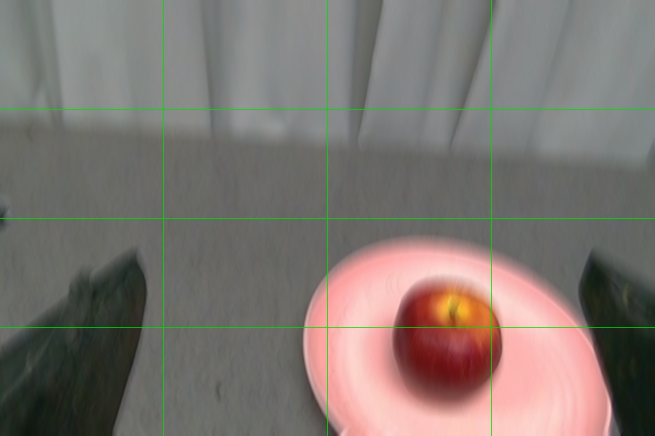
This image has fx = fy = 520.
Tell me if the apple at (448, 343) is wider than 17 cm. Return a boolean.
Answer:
False
